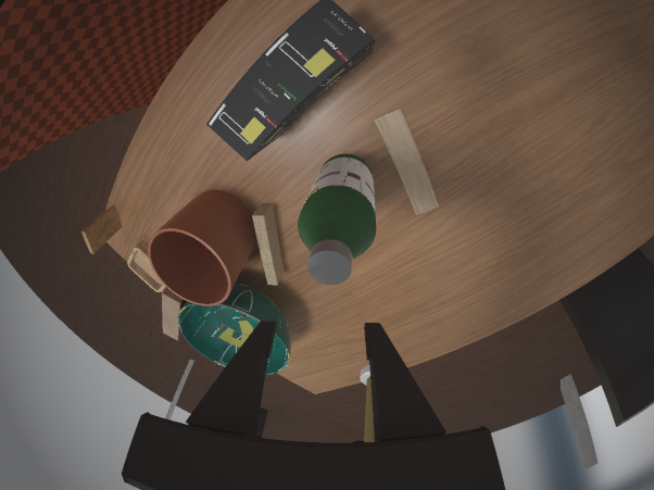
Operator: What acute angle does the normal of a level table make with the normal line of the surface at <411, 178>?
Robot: 0 degrees.
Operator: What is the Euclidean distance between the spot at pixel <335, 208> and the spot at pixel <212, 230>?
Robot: 16 centimetres.
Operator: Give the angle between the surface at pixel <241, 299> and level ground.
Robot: 79 degrees.
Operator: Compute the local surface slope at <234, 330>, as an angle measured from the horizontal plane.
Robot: 49 degrees.
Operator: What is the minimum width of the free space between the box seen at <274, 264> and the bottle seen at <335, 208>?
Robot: 7 centimetres.
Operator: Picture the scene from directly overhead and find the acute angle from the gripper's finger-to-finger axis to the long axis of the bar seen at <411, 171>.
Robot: 62 degrees.
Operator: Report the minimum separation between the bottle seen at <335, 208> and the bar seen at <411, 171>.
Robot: 3 centimetres.
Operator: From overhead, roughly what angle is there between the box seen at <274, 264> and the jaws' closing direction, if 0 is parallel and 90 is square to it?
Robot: 89 degrees.
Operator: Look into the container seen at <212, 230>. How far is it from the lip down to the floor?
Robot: 10 centimetres.
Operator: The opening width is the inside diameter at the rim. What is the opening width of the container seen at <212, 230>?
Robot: 11 centimetres.
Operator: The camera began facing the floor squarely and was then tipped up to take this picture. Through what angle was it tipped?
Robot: 35 degrees.
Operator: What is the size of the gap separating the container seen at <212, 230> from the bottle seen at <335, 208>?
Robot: 10 centimetres.
